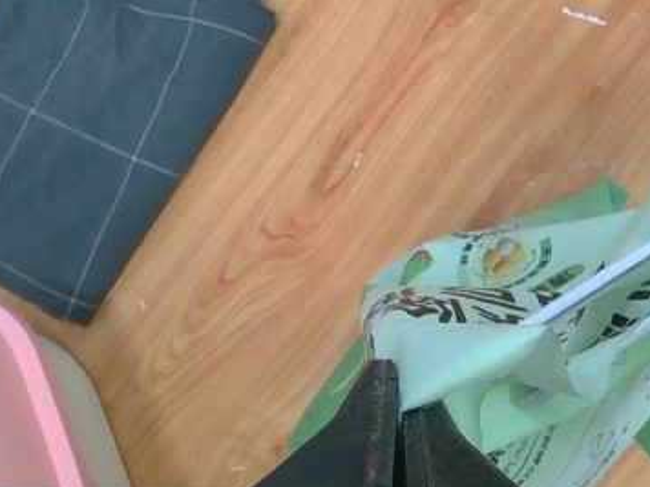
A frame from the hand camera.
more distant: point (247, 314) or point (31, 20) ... point (31, 20)
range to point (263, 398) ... 426 millimetres
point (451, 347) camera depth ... 136 millimetres
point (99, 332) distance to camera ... 473 millimetres
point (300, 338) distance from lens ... 426 millimetres
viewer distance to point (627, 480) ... 349 millimetres
